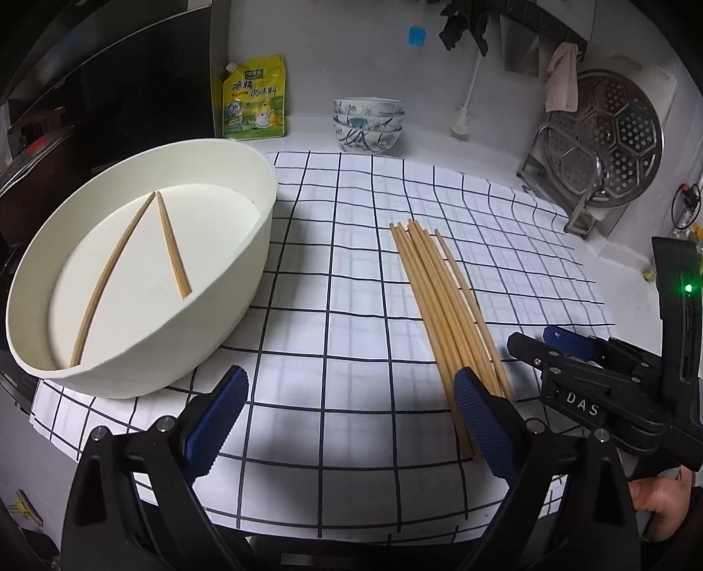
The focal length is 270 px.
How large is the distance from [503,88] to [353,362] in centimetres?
60.0

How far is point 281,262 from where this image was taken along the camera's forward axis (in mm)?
241

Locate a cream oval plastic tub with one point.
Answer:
(145,272)

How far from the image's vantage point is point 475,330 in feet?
0.71

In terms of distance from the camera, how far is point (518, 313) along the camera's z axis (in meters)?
0.24

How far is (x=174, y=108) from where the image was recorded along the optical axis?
0.33 m

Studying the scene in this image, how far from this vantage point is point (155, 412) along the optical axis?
14.0 centimetres

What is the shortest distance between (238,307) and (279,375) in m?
0.05

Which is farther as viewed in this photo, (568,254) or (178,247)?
(568,254)

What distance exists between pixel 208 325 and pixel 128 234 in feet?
0.62

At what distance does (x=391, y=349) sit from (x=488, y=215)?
282mm

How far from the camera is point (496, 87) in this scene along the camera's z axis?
36.9 centimetres

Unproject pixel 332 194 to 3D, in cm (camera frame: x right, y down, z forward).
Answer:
(-2.4, -12.5, 31.9)

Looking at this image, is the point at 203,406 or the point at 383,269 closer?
the point at 203,406

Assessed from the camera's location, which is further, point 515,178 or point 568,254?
point 515,178

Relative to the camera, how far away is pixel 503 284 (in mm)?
263

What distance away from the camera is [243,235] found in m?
0.22

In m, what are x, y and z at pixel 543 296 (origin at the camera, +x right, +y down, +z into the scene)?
(0.229, 0.002, 0.262)
